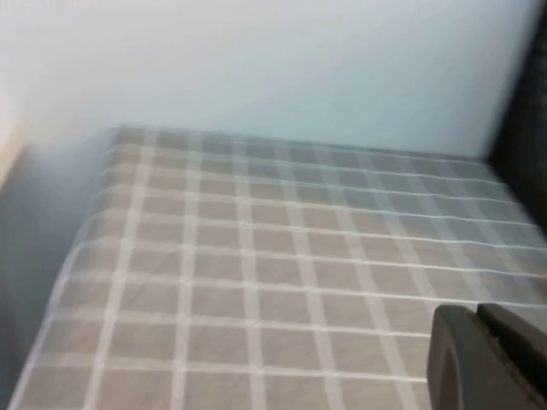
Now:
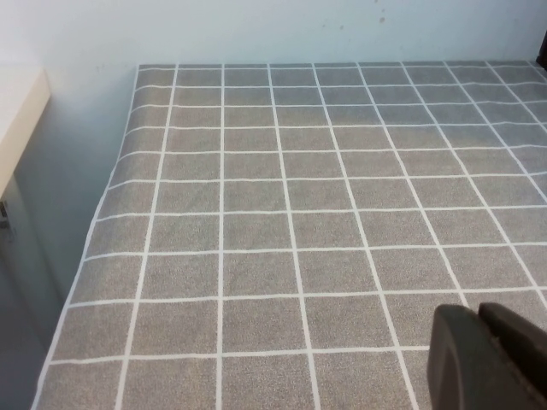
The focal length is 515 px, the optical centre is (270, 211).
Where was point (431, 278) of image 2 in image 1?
[369, 363]
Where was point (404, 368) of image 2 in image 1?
out of view
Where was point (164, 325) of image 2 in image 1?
[117, 389]
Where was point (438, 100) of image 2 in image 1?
[393, 188]
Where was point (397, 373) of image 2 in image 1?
out of view
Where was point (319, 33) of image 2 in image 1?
[291, 114]
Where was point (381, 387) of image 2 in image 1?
out of view
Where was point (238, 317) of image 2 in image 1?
[188, 387]
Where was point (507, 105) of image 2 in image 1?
[453, 200]
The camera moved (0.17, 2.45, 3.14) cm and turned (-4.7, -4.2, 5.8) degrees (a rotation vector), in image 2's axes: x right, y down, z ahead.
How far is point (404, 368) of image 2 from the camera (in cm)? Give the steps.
Match in image 1: out of view, so can't triangulate
Depth: about 28.4 cm
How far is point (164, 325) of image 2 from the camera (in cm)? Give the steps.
Match in image 1: (117, 389)
Lens distortion: small
Corrected for the turn = (117, 389) rotated by (4.7, 4.2, -5.8) degrees = (176, 352)
Shift in y = 352 - 325 = 27 px
Pixels from centre = 352 - 211 = 141 px
Depth = (focal length * move down - pixels from centre * move ahead) / shift = (515 * 2.45 - 141 * 3.14) / 27 = (1261.75 - 442.74) / 27 = 819.01 / 27 = 30.3 cm
